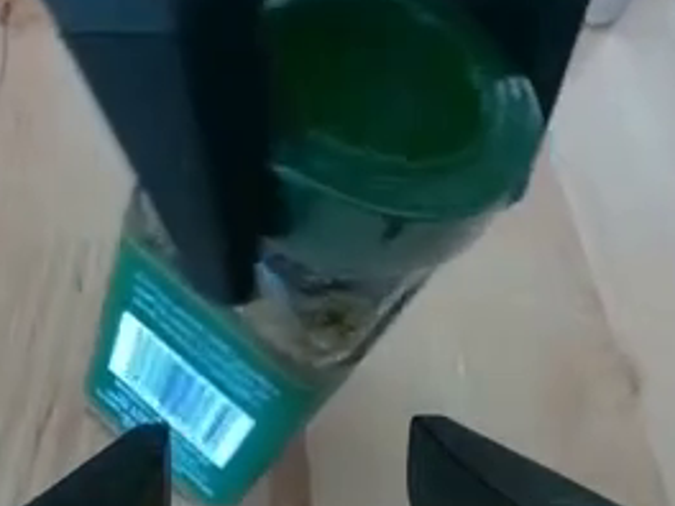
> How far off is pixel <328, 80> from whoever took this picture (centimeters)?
Approximately 10.7cm
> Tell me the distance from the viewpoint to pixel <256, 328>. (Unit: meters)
Approximately 0.121m
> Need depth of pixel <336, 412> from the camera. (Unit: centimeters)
Approximately 20.2cm
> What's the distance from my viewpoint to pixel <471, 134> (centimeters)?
Approximately 10.7cm
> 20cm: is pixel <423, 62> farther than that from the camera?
No
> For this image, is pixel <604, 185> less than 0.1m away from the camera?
No
